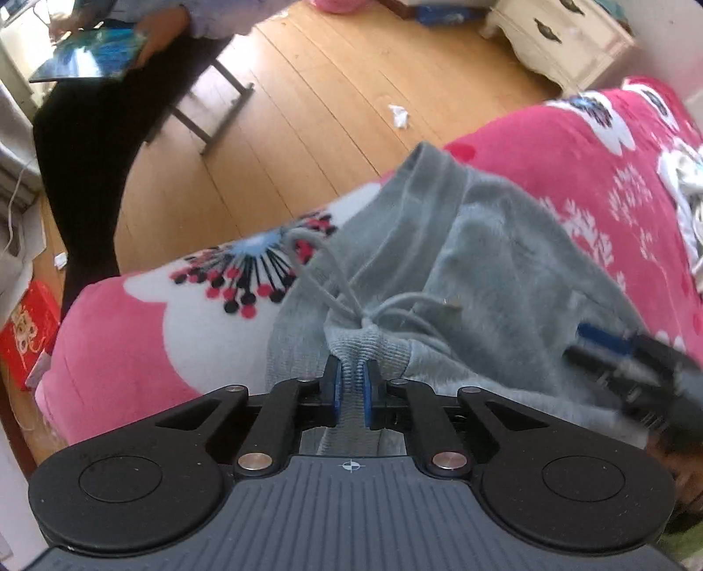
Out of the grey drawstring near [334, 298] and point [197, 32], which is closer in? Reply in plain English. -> The grey drawstring near [334, 298] is nearer the lens.
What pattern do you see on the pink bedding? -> It has a pattern of large flowers, some of them white with dark centres.
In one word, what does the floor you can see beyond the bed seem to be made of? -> Wood
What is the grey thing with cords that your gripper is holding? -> A grey garment with a drawstring
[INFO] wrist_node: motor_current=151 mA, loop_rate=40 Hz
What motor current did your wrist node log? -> 151 mA
